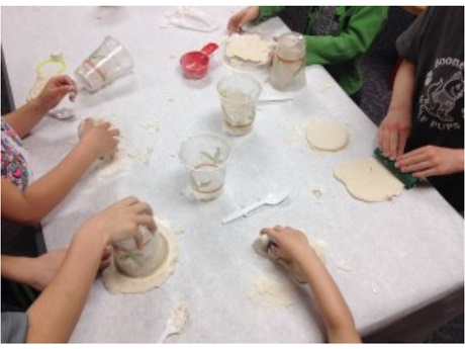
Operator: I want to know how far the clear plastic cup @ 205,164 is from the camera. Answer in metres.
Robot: ~1.089 metres
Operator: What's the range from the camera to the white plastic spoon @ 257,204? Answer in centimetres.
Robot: ~105.0 centimetres
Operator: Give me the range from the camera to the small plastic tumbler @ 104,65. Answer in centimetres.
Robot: ~124.1 centimetres
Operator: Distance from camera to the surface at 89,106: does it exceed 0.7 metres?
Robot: Yes
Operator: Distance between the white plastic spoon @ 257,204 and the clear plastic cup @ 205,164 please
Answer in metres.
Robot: ~0.117 metres
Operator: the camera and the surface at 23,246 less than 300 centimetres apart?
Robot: Yes
